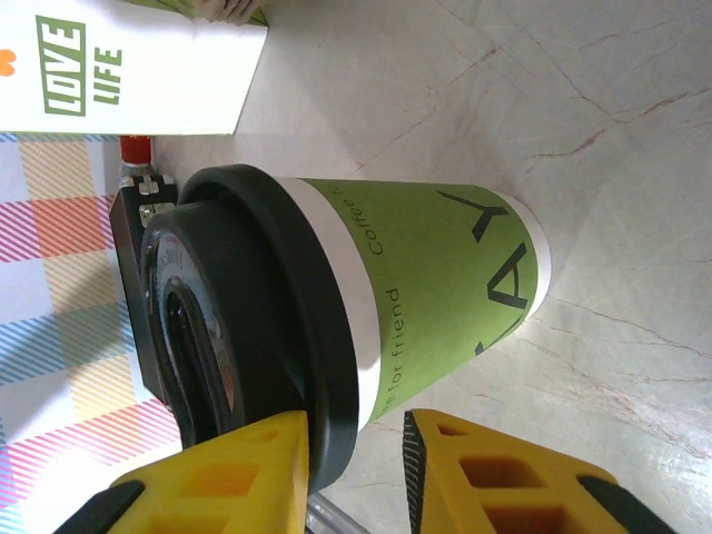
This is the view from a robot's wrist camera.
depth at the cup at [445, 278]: 0.114 m
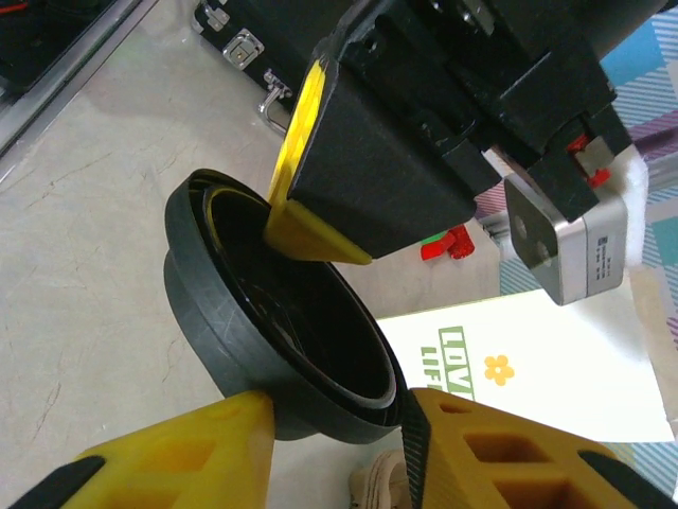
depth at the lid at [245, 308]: 0.084 m
